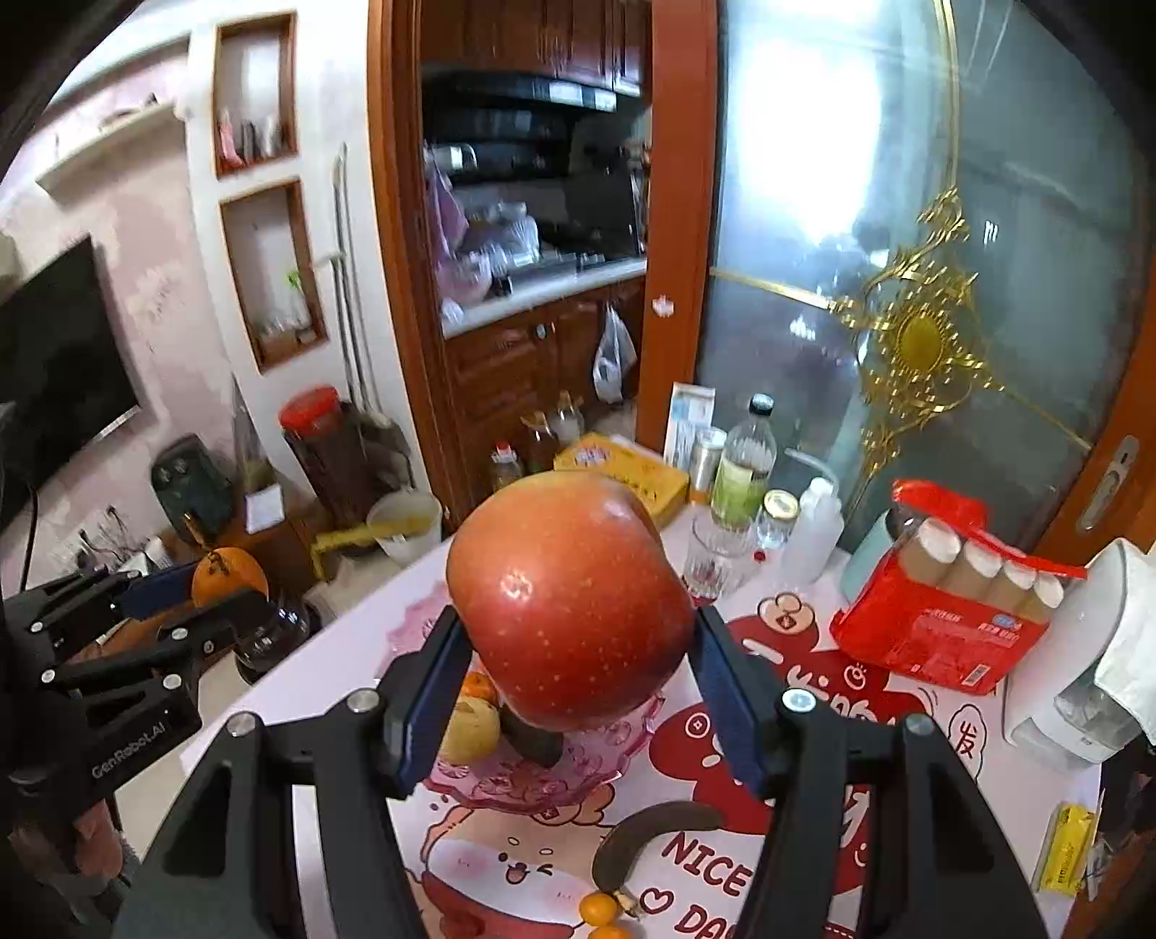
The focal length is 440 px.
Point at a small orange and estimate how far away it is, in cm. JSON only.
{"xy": [479, 686], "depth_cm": 40.0}
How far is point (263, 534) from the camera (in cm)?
110.3
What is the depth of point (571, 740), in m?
0.381
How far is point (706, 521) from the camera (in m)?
0.579
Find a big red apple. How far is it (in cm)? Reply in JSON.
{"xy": [576, 611], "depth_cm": 9.1}
